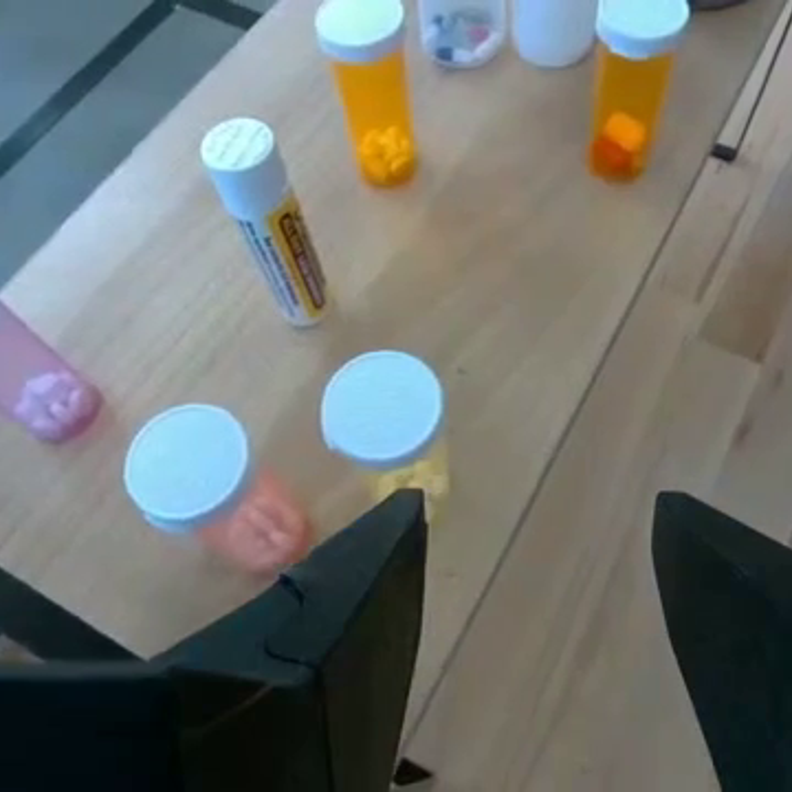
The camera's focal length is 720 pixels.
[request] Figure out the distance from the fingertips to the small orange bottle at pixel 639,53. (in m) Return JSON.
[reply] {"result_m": 0.160}
